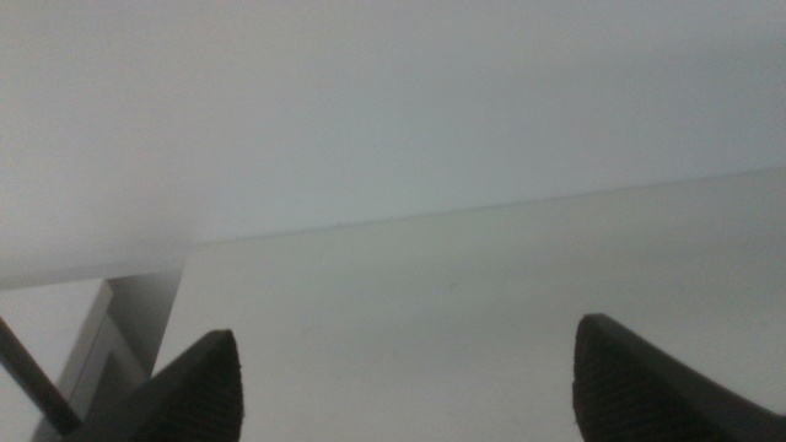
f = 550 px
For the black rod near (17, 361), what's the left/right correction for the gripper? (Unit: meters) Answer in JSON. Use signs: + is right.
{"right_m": -0.293}
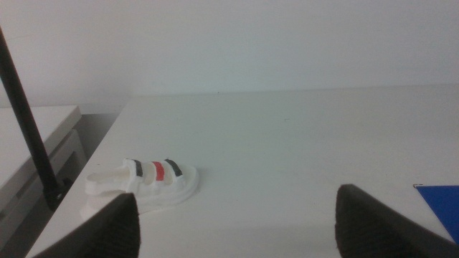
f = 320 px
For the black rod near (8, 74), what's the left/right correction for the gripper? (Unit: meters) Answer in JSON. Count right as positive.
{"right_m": -0.273}
